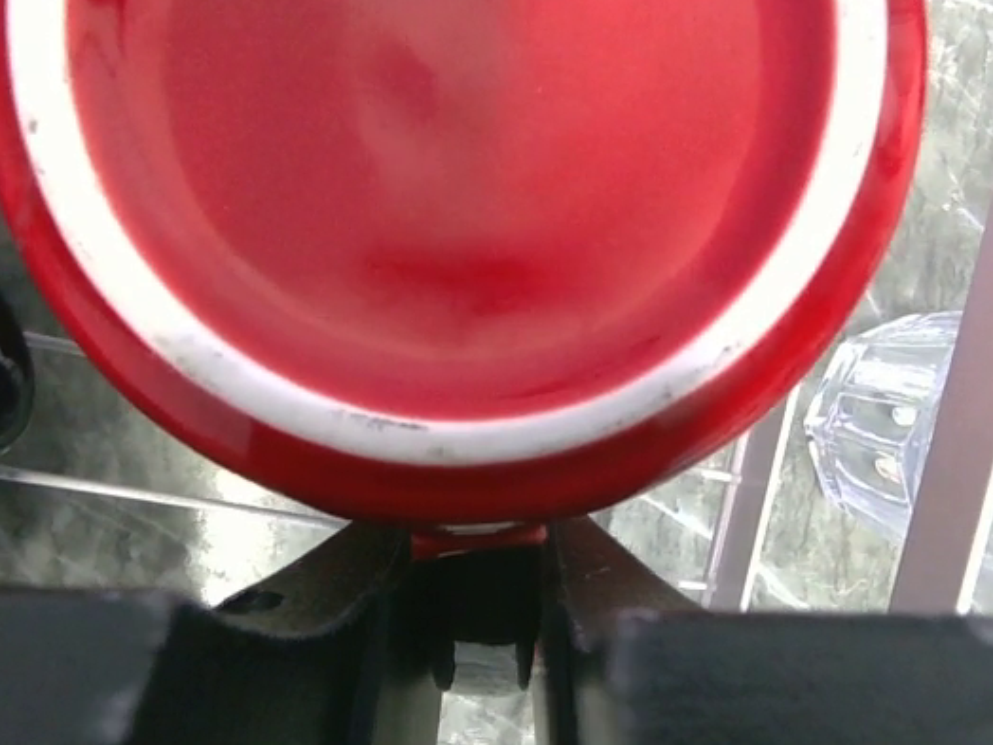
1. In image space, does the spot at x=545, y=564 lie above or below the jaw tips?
below
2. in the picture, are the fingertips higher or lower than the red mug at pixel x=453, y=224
lower
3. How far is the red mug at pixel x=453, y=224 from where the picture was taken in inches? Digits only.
3.0
